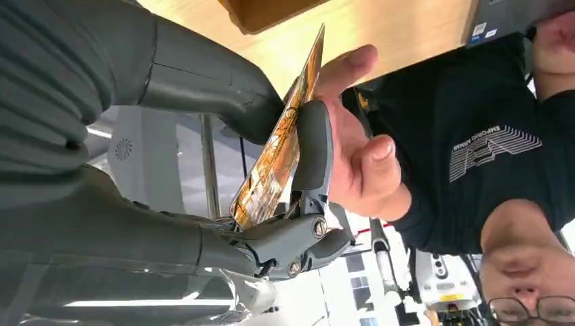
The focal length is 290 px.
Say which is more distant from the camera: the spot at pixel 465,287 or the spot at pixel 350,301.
the spot at pixel 350,301
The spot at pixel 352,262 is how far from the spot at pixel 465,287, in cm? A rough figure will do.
311 cm
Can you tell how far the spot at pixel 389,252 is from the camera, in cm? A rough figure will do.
170 cm
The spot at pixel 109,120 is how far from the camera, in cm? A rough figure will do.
198 cm
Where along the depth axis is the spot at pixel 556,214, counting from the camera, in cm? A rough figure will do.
60 cm
